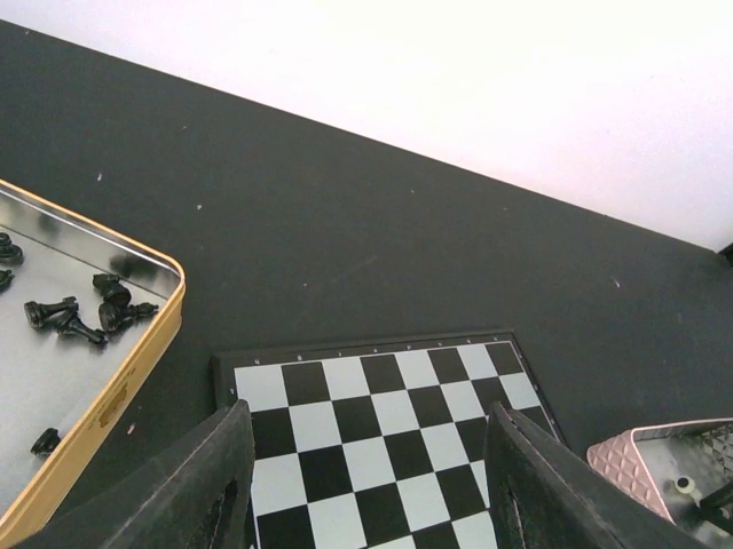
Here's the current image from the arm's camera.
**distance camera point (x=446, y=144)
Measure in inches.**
Estimated at 24.4 inches.

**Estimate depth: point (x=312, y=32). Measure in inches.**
The camera is 19.8 inches from point (x=312, y=32).

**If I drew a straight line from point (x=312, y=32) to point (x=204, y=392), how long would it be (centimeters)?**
Roughly 40.9 centimeters.

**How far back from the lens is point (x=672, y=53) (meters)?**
Somewhere near 0.527 meters.

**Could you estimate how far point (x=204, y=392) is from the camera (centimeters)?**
30.8 centimeters, roughly.

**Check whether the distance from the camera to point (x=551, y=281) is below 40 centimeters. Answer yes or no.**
no

